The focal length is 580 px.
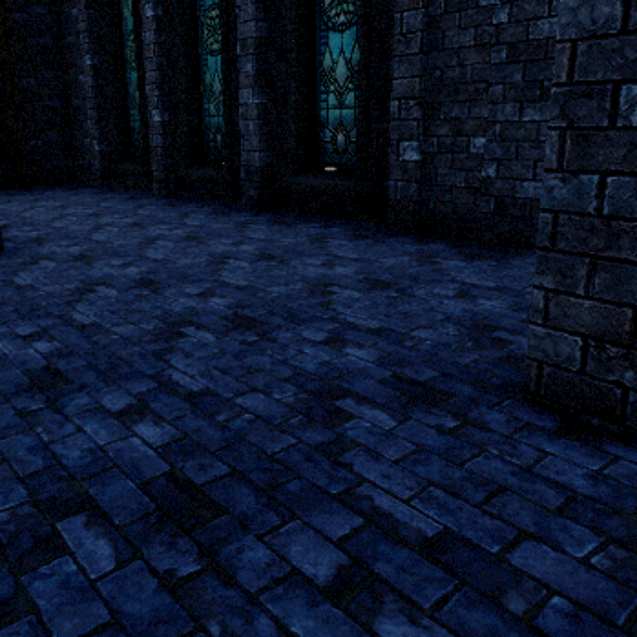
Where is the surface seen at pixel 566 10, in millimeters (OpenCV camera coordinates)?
(1044, -1338, 2644)

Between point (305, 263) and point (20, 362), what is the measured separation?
10.4 feet

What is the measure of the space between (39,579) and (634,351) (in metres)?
2.57

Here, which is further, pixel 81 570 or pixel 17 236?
pixel 17 236

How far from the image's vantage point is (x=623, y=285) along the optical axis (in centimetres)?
280

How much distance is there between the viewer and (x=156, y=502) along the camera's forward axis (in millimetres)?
2291

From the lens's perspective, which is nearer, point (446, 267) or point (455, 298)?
point (455, 298)

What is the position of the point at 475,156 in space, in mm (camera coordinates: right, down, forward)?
(1669, -1812, 6706)

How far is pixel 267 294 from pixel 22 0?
12.4m

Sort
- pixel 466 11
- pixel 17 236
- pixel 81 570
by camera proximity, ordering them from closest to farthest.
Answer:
pixel 81 570
pixel 466 11
pixel 17 236

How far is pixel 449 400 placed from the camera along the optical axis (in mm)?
3224

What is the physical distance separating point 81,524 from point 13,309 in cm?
300

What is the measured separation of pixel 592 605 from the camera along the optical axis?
1.99 meters

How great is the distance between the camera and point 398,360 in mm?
3704

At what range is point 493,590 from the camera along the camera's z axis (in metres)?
2.01

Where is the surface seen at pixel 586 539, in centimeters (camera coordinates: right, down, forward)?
(89, 75, 227)

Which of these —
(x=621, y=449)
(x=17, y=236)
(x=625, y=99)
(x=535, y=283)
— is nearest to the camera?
(x=625, y=99)

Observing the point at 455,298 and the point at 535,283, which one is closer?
the point at 535,283

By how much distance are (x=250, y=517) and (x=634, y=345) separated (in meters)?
1.82

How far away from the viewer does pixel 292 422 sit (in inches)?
116

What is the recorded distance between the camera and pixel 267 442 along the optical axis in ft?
9.03

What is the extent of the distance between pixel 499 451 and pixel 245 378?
1362 millimetres

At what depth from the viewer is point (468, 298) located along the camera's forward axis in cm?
492
